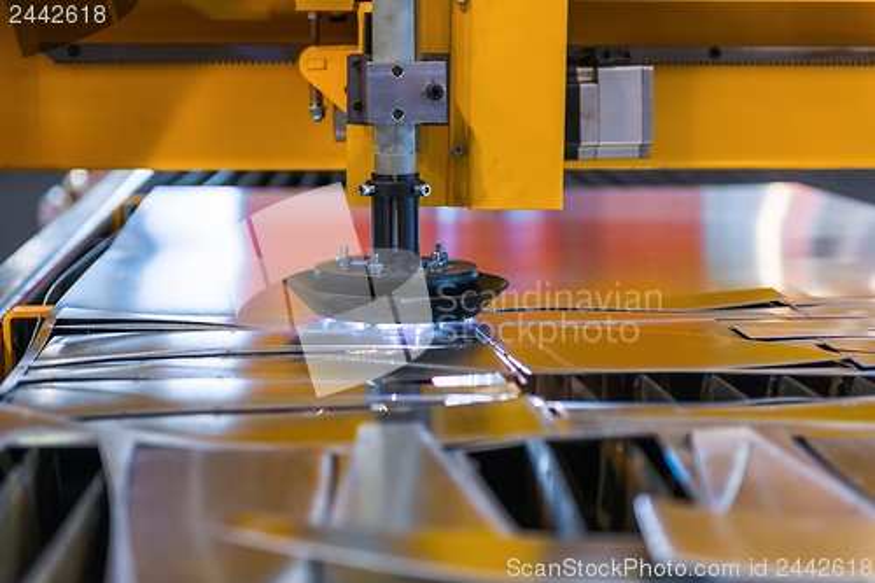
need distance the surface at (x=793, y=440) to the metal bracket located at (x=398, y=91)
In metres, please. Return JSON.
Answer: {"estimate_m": 0.518}
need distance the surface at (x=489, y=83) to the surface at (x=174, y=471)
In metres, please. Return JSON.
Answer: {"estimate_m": 0.638}
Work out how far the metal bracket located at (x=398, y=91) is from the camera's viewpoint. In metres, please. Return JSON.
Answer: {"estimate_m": 1.431}
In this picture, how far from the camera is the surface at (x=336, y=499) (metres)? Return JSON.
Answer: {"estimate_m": 1.100}
